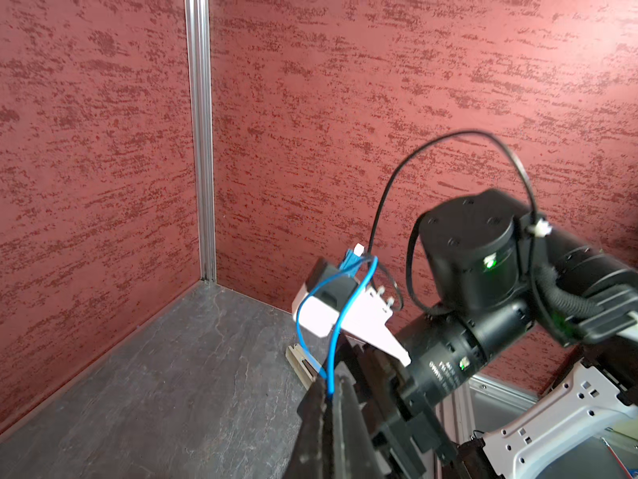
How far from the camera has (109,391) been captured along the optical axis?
554 mm

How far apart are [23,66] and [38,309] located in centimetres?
35.9

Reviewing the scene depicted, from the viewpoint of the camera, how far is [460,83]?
0.494 metres

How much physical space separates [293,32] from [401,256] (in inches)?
20.63

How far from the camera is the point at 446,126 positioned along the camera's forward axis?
0.528 meters

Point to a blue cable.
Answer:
(337, 328)

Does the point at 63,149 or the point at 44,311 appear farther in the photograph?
the point at 44,311

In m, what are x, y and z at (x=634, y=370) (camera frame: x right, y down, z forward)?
(0.373, 0.145, 0.299)

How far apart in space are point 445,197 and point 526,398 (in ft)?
1.787

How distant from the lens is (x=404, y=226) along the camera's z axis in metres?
0.634

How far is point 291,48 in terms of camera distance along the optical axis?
57.3 centimetres

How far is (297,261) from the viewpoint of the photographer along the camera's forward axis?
0.781 m

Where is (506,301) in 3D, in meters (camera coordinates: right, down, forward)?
(0.137, 0.043, 0.190)

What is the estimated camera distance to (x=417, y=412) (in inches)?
6.92

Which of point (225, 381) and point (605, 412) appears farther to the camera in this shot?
point (225, 381)

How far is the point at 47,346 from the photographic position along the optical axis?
1.711 ft

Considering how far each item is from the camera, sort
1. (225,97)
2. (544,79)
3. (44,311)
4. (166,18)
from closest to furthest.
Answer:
(544,79) → (44,311) → (166,18) → (225,97)

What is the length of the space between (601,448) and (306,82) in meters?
1.018
